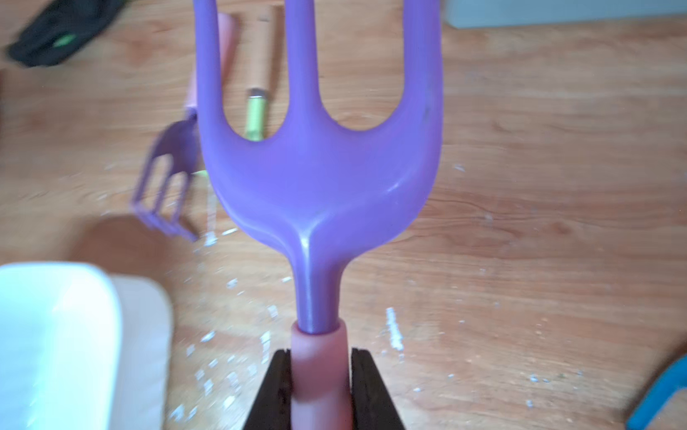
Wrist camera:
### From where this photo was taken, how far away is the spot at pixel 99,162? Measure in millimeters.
294 millimeters

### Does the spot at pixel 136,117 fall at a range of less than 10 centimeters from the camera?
no

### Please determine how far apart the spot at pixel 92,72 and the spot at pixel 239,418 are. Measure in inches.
15.6 inches

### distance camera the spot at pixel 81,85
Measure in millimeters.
321 millimeters

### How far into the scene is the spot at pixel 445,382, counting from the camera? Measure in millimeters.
201 millimeters

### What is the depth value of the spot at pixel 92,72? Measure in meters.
0.321 meters

